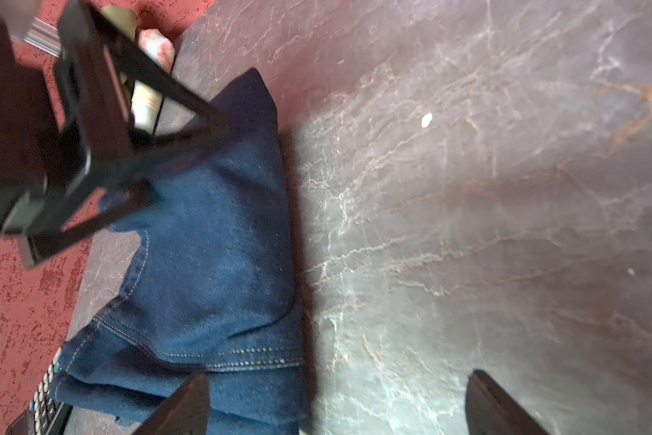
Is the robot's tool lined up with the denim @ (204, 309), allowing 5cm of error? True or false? false
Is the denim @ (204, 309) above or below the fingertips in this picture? above
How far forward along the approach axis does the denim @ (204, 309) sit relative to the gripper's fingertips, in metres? 0.091m
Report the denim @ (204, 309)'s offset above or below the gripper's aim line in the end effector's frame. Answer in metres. 0.052m down
